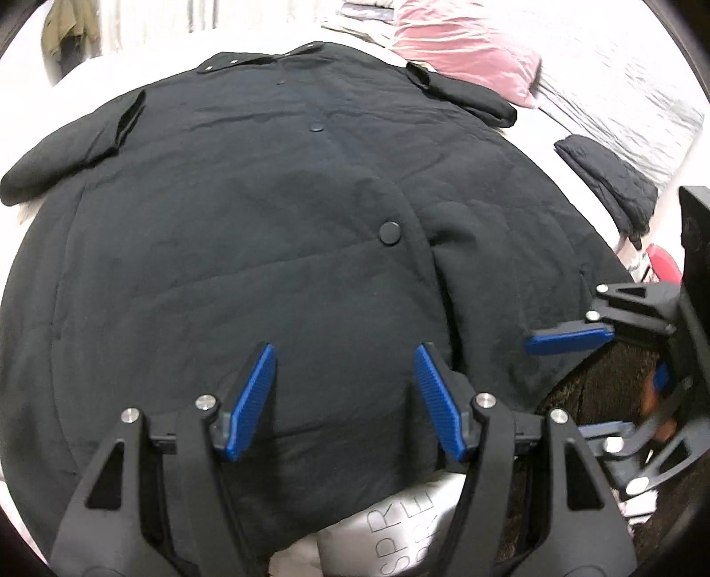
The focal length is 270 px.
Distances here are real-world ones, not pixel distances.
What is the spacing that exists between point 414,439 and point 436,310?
0.246 feet

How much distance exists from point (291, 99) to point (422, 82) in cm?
27.6

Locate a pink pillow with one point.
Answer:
(465,49)

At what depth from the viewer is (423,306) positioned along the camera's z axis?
6.15 inches

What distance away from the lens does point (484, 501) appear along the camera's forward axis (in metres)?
0.04

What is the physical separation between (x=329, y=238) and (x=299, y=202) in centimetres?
3.5

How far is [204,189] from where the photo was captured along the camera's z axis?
0.16m

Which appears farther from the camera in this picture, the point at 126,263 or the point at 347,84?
the point at 347,84

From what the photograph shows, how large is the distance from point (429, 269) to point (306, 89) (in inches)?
11.15

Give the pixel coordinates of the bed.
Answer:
(577,120)

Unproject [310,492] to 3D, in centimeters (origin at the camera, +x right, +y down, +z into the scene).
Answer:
(-1.6, 9.6, 10.0)

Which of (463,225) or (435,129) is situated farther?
(435,129)

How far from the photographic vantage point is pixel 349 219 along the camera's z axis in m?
0.18

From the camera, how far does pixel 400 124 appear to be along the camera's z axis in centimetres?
27.5

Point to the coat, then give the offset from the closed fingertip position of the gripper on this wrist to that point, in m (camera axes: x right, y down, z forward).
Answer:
[248,212], offset (-0.062, -0.082, 0.033)

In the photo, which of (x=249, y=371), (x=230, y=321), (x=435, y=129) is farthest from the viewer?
(x=435, y=129)

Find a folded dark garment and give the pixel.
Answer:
[607,182]

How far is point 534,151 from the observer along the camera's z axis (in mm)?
418

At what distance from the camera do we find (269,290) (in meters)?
0.14

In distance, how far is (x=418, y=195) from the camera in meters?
0.20

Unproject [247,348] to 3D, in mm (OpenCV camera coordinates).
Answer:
(-48, 31, 127)
